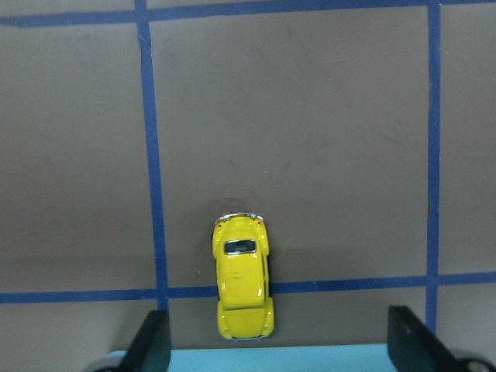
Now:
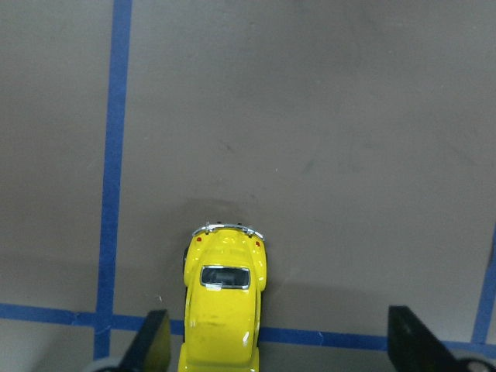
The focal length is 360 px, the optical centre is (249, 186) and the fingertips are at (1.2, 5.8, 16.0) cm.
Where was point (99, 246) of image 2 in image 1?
[153, 242]
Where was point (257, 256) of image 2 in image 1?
[260, 232]
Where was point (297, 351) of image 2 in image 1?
[300, 297]
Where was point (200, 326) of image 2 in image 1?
[227, 280]
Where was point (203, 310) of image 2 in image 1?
[228, 269]
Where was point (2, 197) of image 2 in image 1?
[84, 218]
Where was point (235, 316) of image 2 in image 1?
[249, 270]
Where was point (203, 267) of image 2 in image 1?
[224, 243]
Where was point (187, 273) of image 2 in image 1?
[215, 250]
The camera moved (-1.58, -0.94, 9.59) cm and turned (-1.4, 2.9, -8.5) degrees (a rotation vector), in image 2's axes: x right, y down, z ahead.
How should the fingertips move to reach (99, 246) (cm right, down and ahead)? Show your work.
Match in image 1: (153, 242)
Lens distortion: small
With the camera's turn undone = (153, 242) rotated by (1.4, -2.9, 8.5) degrees = (127, 218)
Parallax in x = 127 - 99 = 28 px
Pixels from centre = 127 - 249 = -122 px
Depth = (focal length * move right - pixels from centre * move ahead) / parallax = (360 * (-1.58) - (-122) * 9.59) / 28 = (-568.8 - (-1169.98)) / 28 = 601.18 / 28 = 21.5 cm
Right of the camera = (x - centre x) * depth / focal length = (99 - 249) * 21.5 / 360 = -9.0 cm
Down from the camera = (y - centre y) * depth / focal length = (246 - 186) * 21.5 / 360 = 3.6 cm
Offset = (right, down, depth) - fingertips = (-9.0, 3.6, 21.5) - (1.2, 5.8, 16.0) = (-10.2, -2.2, 5.5) cm
Between the fingers? no
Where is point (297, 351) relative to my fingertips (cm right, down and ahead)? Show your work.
Match in image 1: (300, 297)
Lens distortion: small
With the camera's turn undone = (300, 297) rotated by (1.4, -2.9, 8.5) degrees = (265, 292)
Parallax in y = 292 - 351 = -59 px
Pixels from centre = 292 - 186 = 106 px
Depth = (focal length * move down - pixels from centre * move ahead) / parallax = (360 * (-0.94) - 106 * 9.59) / (-59) = (-338.4 - 1016.54) / (-59) = -1354.94 / (-59) = 23.0 cm
Right of the camera = (x - centre x) * depth / focal length = (297 - 249) * 23.0 / 360 = 3.1 cm
Down from the camera = (y - centre y) * depth / focal length = (351 - 186) * 23.0 / 360 = 10.5 cm
Offset = (right, down, depth) - fingertips = (3.1, 10.5, 23.0) - (1.2, 5.8, 16.0) = (1.9, 4.7, 7.0) cm
Between the fingers? no
